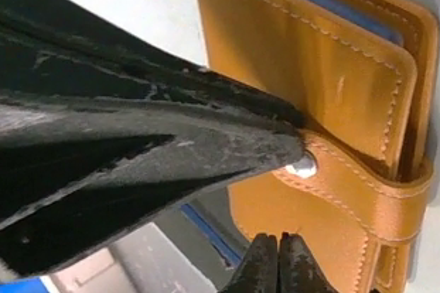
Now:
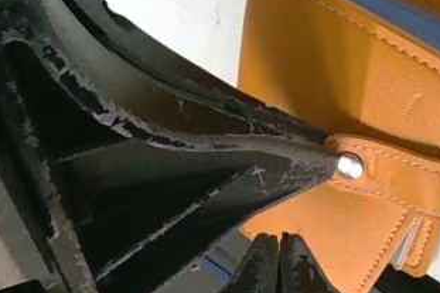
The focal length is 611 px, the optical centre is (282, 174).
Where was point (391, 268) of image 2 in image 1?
[377, 288]
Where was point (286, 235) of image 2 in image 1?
on the gripper
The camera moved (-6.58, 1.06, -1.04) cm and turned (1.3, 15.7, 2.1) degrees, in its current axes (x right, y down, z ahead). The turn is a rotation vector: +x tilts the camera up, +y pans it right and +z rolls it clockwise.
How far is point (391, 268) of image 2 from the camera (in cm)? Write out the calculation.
Match in image 1: (377, 288)
Lens distortion: small
Corrected for the turn = (377, 288) rotated by (-1.3, -15.7, -2.1) degrees = (213, 301)
Disparity in x = 213 - 391 = -178 px
Pixels from centre = 213 - 282 = -69 px
Depth = (focal length * move right - pixels from centre * move ahead) / disparity = (611 * (-6.58) - (-69) * (-1.04)) / (-178) = (-4020.38 - 71.76) / (-178) = -4092.14 / (-178) = 23.0 cm
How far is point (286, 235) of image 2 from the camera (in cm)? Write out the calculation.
Match in image 1: it moves with the camera, so can't triangulate
Depth ≈ 14.2 cm
